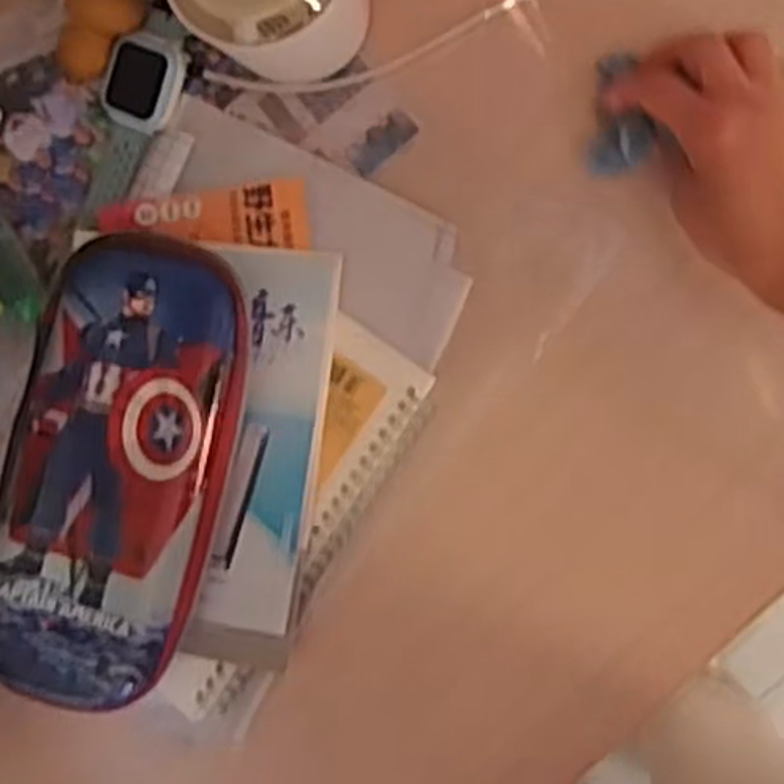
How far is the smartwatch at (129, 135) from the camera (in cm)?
55.7
